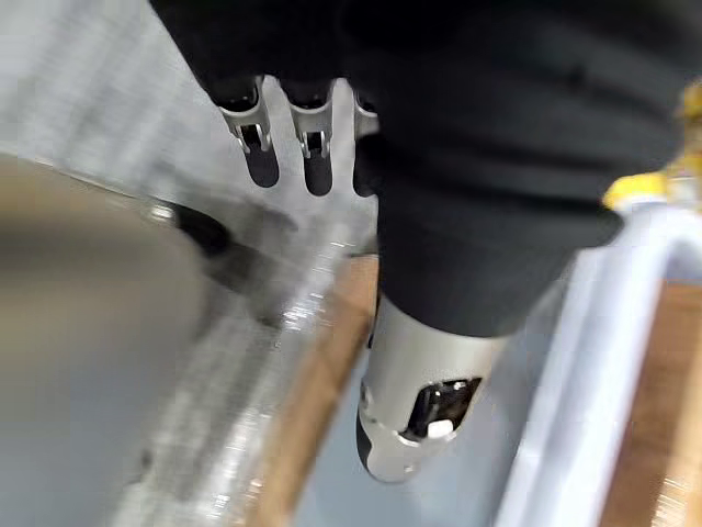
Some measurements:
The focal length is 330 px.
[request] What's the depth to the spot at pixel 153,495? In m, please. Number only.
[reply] 0.533
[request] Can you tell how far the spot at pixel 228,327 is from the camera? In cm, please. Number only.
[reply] 55.2
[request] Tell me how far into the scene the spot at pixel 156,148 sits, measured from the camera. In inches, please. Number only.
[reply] 20.8
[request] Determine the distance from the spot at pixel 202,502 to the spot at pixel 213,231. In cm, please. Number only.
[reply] 44.7
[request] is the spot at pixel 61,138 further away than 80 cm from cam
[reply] No.
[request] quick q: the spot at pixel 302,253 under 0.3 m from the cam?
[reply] No.
